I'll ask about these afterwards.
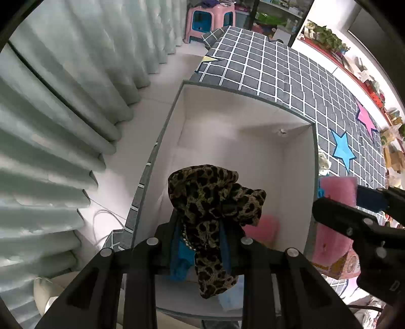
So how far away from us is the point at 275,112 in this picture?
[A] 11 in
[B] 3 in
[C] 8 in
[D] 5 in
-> C
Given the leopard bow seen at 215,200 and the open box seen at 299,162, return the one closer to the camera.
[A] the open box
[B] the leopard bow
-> B
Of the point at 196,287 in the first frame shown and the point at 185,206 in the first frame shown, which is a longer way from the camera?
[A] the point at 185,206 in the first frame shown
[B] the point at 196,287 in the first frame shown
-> B
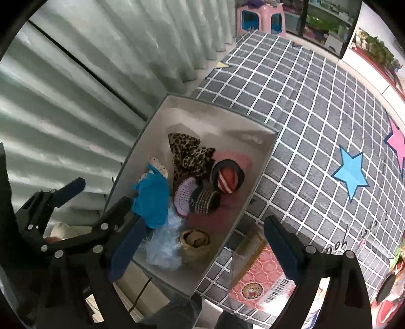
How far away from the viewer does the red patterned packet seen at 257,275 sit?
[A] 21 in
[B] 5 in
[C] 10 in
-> B
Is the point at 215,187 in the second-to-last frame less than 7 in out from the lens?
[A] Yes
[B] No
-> A
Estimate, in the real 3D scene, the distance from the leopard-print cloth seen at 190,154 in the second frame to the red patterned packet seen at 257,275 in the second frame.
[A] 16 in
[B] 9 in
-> B
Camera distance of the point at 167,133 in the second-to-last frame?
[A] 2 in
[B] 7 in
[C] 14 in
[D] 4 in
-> B
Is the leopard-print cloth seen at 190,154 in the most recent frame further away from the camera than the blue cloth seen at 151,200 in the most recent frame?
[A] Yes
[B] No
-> A
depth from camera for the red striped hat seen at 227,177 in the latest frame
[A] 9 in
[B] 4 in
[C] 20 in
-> A
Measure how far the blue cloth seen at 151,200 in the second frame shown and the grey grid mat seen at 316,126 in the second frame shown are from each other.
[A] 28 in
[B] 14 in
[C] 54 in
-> B
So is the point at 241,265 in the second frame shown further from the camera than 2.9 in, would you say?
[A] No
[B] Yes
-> B
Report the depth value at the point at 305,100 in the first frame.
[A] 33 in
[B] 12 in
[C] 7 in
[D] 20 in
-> B
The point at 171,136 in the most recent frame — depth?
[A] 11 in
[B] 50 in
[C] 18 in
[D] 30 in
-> A
